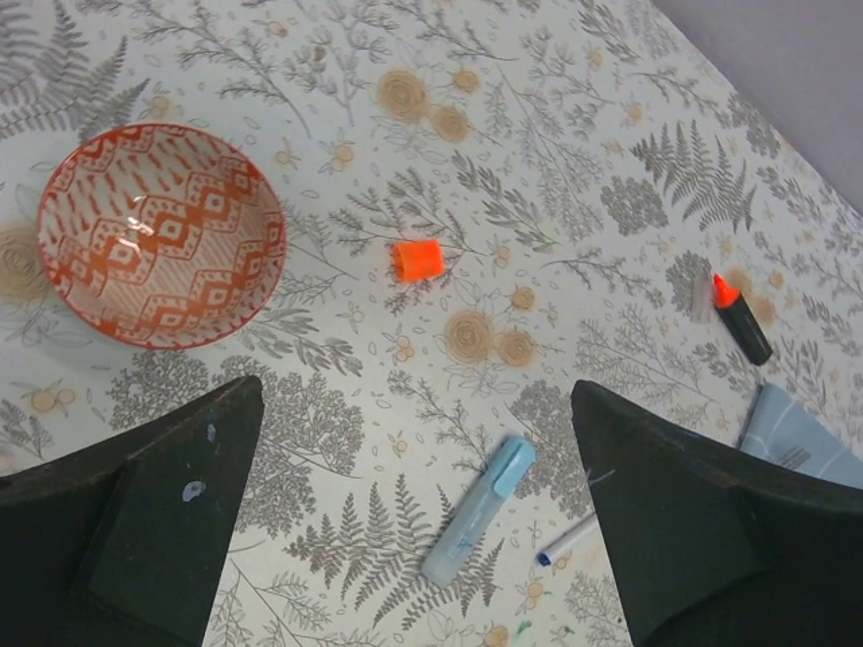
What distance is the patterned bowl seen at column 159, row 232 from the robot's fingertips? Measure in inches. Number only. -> 9.1
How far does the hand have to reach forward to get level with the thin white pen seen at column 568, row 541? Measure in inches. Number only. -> 2.1
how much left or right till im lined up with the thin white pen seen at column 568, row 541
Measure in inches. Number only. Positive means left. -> -4.5
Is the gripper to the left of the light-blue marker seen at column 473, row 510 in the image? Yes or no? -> yes
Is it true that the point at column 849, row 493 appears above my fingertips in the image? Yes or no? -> no
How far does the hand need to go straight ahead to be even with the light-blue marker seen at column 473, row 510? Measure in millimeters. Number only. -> 57
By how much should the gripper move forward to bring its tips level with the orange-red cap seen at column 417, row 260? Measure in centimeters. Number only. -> 18.9
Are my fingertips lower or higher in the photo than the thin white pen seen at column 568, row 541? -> higher
